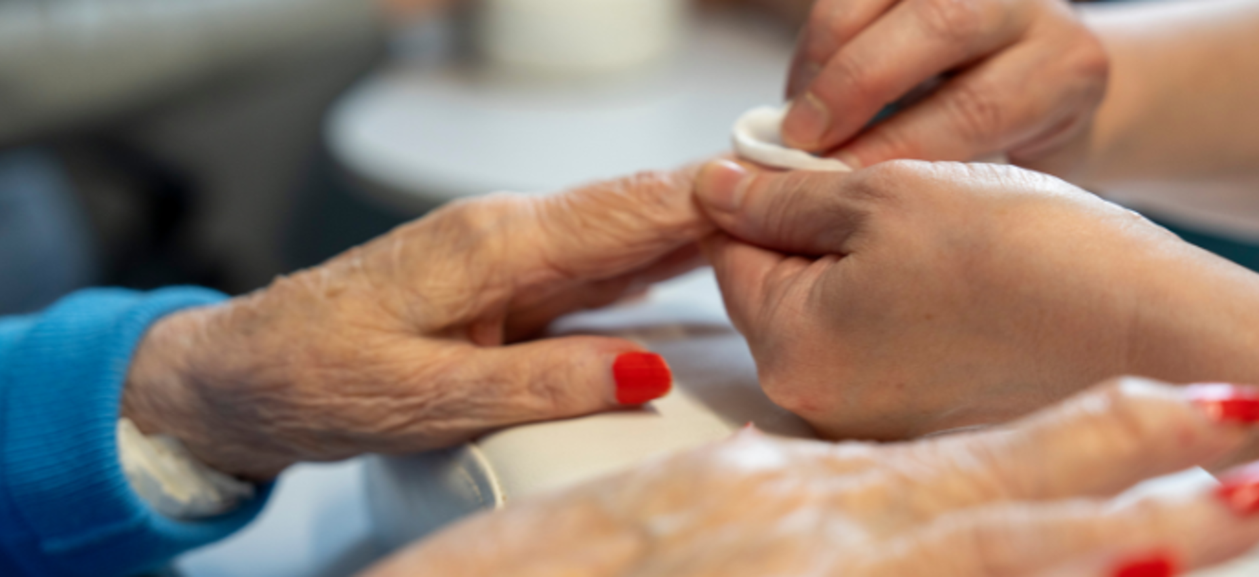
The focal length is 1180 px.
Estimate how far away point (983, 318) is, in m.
0.276
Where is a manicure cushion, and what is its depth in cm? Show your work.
Location: (598, 436)
Opposite edges: (376, 519), (745, 349)
Size in pixels = √((745 − 376)² + (519 − 349)²) = 406 px
Real size ≈ 11.8 cm
Distance = focal length × real size ÷ size in pixels = 1180 × 11.8 ÷ 406 = 34.3 cm
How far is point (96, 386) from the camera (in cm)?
35.8
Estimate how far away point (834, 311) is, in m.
0.300
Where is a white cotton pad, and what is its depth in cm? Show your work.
Location: (771, 143)
Opposite edges: (736, 122), (850, 172)
Size in pixels = √((850 − 736)² + (172 − 122)²) = 124 px
Real size ≈ 3.8 cm
Distance = focal length × real size ÷ size in pixels = 1180 × 3.8 ÷ 124 = 36.2 cm
